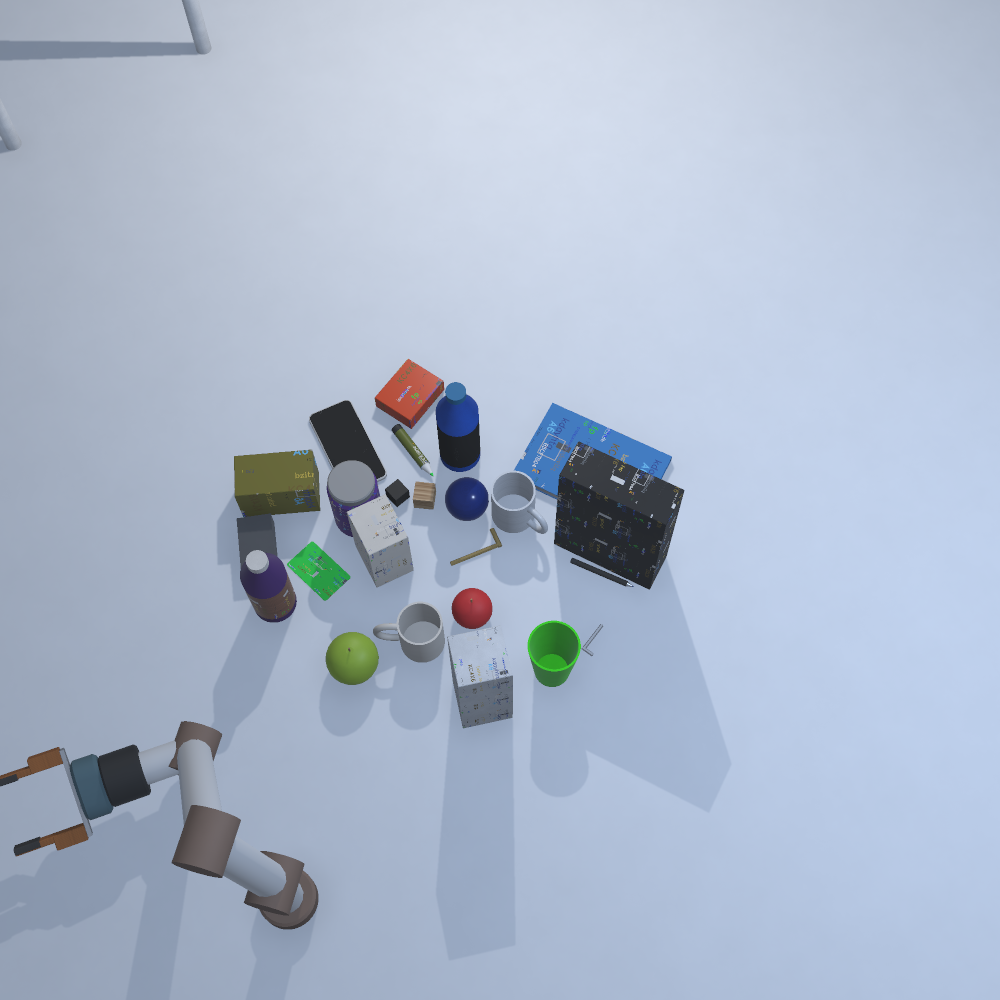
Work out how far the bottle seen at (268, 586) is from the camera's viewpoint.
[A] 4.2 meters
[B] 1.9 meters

B

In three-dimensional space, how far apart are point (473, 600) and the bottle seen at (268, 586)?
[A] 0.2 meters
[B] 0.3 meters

B

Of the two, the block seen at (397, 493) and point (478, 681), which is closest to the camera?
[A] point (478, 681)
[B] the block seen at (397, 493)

A

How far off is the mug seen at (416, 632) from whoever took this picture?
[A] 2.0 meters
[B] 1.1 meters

A

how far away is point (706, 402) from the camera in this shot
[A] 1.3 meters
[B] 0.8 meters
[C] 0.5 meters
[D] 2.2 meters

D

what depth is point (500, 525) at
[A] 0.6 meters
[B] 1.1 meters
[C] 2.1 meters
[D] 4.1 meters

C

